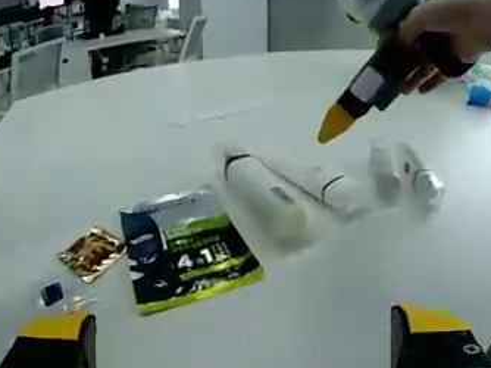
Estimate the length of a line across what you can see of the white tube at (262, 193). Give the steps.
True span ≈ 4.3 cm
Edges: (248, 208), (276, 180)
Span in the image = √((276 - 248)² + (208 - 180)²) = 40 px
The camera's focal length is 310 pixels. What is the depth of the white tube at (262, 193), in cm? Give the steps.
Depth = focal length · true span / span in the image = 310 · 4.3 / 40 = 33.3 cm
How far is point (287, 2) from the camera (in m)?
3.515
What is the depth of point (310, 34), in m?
3.373
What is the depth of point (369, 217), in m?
0.340
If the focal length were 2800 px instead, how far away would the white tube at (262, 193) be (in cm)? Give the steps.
Depth = focal length · true span / span in the image = 2800 · 4.3 / 40 = 301.0 cm
